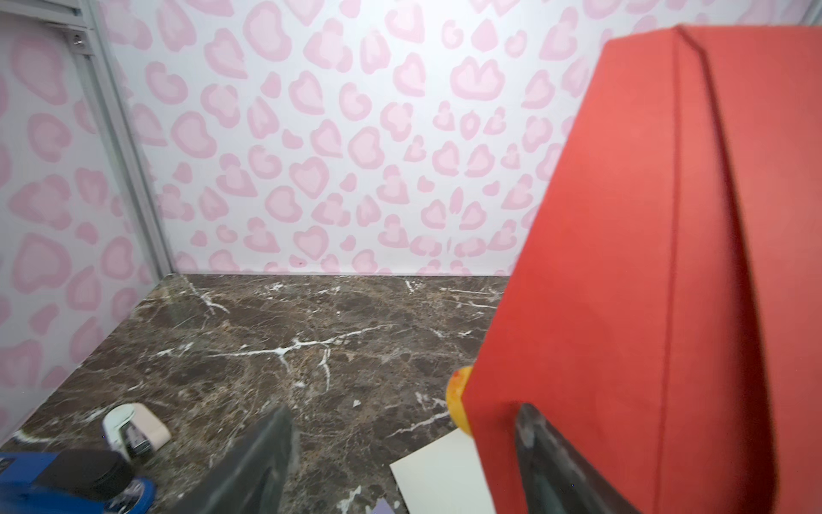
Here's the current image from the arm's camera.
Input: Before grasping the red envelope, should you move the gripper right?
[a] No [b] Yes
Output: [b]
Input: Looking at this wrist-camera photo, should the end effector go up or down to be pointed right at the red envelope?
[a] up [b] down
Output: [a]
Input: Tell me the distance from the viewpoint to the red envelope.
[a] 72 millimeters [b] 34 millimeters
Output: [a]
